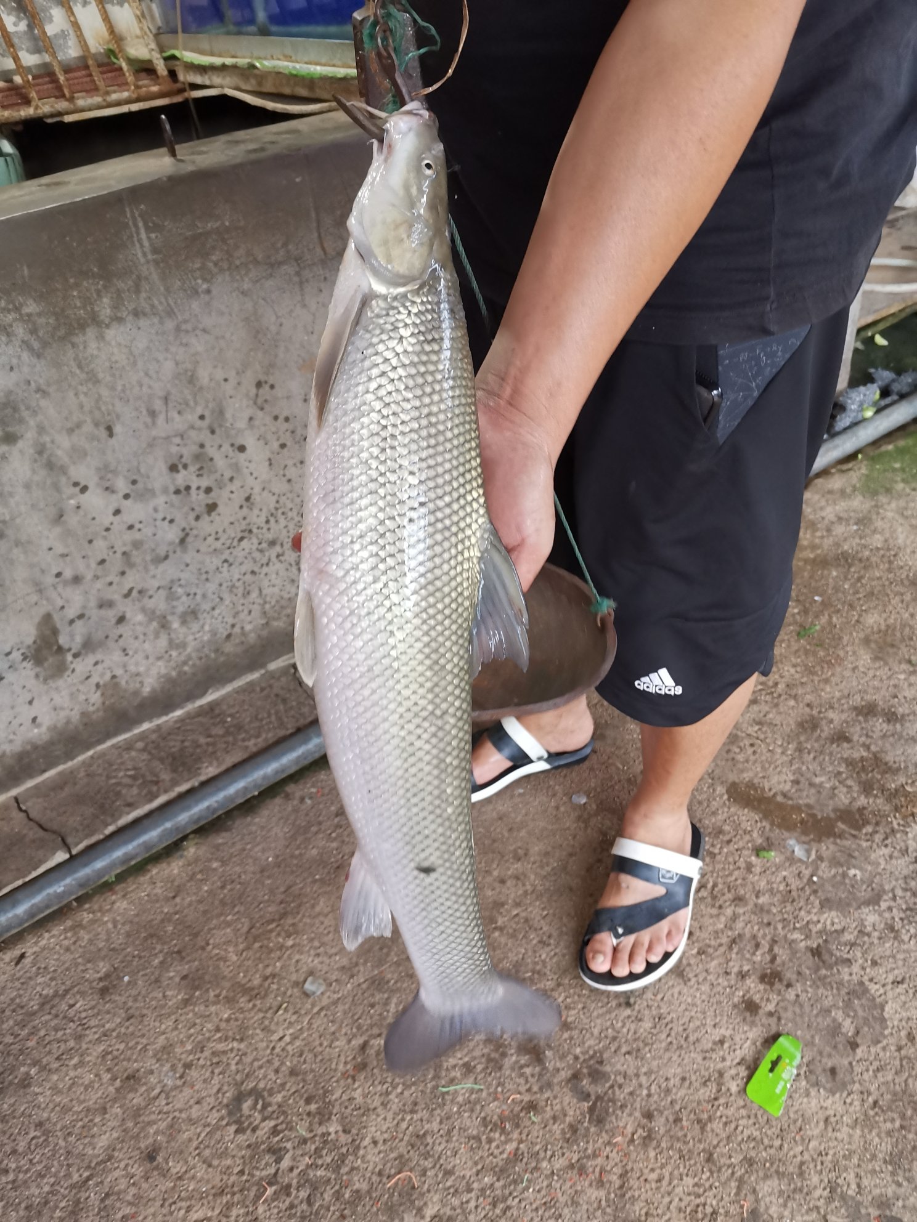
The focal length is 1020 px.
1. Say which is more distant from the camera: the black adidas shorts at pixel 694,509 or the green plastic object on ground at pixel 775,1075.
green plastic object on ground
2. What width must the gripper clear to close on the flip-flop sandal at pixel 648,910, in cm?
11.4
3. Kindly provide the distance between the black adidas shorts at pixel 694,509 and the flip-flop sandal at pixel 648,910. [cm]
51.2
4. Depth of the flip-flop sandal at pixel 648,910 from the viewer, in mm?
1186
